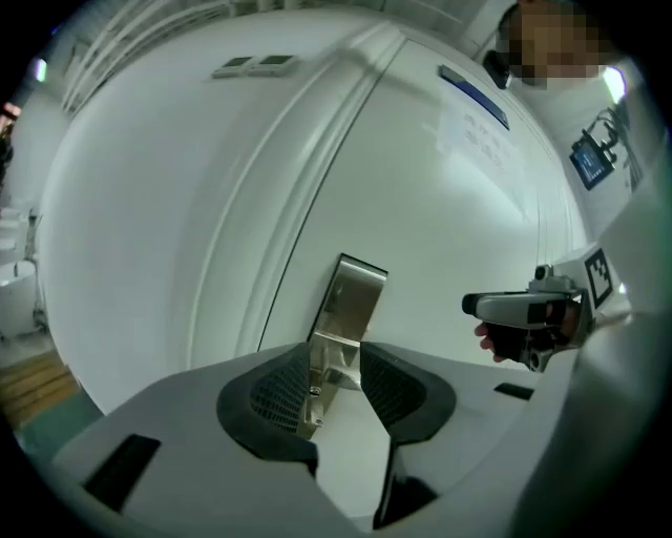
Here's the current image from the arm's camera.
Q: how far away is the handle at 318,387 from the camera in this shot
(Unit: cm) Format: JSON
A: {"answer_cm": 19.3}
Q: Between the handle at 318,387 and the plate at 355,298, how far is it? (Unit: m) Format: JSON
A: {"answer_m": 0.138}
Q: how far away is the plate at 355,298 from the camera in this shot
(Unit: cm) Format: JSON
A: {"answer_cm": 19.8}
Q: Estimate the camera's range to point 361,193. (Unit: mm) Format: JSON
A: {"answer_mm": 205}
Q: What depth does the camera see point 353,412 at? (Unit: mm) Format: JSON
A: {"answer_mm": 214}
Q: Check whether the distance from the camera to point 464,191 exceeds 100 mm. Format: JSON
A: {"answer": true}
